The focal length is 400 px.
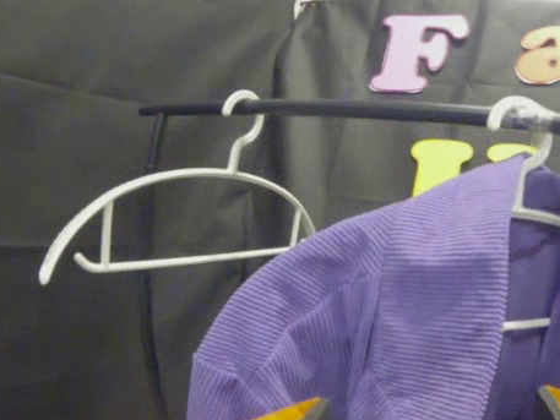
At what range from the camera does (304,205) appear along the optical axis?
1.142 m

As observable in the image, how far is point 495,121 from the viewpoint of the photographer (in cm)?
24.6

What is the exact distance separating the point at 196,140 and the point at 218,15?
0.490 m

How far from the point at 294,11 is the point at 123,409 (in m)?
1.657

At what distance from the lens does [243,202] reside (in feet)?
4.012

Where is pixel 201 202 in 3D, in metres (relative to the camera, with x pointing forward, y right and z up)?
(1.143, -0.234, 0.023)

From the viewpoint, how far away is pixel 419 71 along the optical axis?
3.411 ft

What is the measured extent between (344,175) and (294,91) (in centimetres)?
37.6

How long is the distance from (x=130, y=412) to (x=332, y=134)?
3.861 ft

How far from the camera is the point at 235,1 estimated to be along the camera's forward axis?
1.203m

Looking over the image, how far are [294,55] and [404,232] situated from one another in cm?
121.4

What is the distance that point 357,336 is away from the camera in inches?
8.97

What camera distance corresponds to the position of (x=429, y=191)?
244 millimetres

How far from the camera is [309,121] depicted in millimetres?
1174

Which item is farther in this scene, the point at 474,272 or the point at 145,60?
the point at 145,60

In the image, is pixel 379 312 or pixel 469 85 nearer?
pixel 379 312

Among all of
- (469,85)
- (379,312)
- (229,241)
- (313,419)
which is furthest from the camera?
(229,241)

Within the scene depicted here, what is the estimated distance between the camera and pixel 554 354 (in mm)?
251

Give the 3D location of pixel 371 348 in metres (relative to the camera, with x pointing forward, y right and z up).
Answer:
(0.224, 0.051, -0.097)

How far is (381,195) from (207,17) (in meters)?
0.867

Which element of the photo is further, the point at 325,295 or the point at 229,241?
the point at 229,241

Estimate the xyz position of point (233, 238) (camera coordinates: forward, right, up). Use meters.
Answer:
(1.200, -0.146, -0.096)

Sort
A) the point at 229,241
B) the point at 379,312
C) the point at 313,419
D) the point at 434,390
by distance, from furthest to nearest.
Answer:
the point at 229,241, the point at 379,312, the point at 434,390, the point at 313,419
